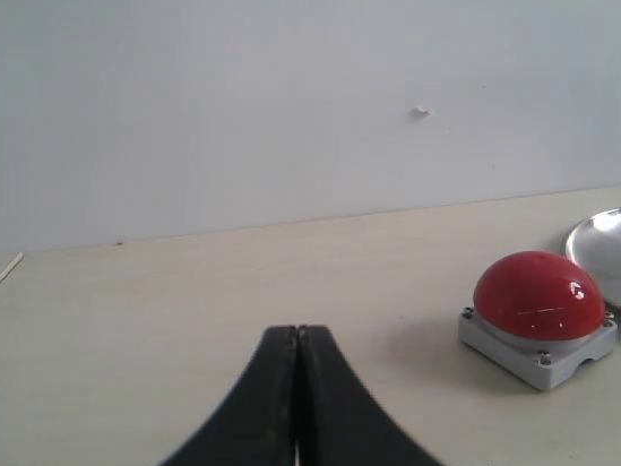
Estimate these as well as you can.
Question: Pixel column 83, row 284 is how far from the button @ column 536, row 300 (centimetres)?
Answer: 47.1

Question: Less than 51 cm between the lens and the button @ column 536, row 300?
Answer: yes

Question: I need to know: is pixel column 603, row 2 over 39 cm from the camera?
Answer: yes

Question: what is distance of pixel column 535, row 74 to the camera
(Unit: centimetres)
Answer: 63.3

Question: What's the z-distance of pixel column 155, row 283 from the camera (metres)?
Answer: 0.611

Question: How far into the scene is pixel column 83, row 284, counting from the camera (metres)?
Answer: 0.625

